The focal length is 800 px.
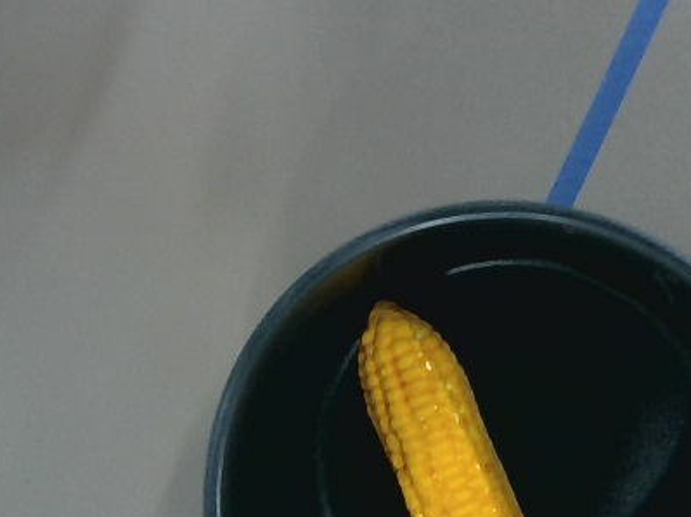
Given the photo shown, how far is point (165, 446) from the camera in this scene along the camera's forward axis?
1.102 feet

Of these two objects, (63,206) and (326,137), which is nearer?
(326,137)

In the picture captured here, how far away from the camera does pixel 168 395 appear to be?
337 millimetres

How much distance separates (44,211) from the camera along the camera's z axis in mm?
357

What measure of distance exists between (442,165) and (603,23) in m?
0.081

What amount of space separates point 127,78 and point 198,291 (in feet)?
0.326

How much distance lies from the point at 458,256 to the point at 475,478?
7.8 cm

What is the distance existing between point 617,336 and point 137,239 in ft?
0.655

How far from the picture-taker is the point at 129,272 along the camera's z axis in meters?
0.345

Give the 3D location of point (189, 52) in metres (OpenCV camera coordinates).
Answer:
(-0.067, -0.088, 0.344)

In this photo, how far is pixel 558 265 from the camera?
0.291m

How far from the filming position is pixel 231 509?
24.3 centimetres

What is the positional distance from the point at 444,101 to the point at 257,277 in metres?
0.104

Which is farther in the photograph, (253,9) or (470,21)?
(253,9)

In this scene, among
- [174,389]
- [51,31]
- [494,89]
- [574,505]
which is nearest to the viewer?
[574,505]

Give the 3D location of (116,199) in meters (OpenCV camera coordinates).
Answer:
(-0.099, -0.025, 0.349)

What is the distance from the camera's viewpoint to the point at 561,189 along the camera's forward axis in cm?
30.2

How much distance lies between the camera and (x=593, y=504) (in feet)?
0.945

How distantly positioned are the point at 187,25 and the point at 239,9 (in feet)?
0.079

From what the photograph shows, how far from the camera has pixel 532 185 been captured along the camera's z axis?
1.000 feet

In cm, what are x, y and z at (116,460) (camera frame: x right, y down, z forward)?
(-9.7, 8.6, 34.1)

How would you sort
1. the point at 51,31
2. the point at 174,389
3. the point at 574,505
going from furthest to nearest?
the point at 51,31
the point at 174,389
the point at 574,505

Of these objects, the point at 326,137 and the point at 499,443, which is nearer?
the point at 499,443
